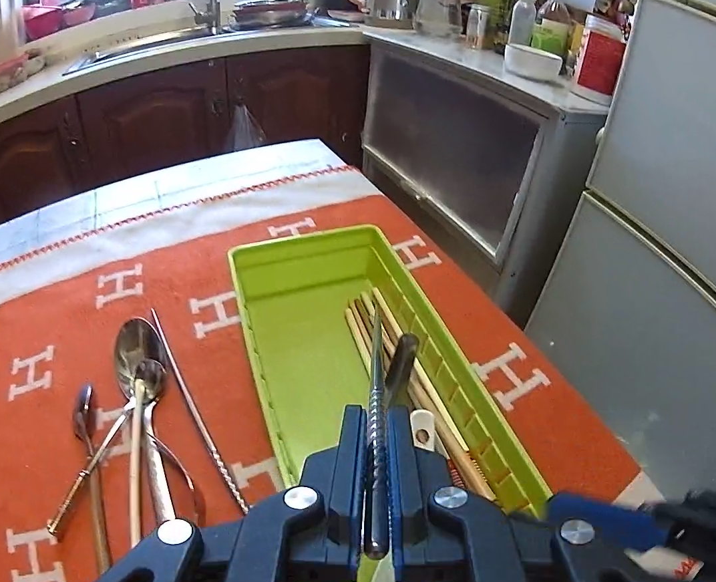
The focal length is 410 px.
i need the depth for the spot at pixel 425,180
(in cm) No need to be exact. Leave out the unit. 93
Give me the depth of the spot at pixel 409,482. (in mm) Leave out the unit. 86
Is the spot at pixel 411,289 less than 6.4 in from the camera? nope
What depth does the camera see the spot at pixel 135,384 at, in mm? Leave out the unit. 249
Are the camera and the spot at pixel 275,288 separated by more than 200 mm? yep
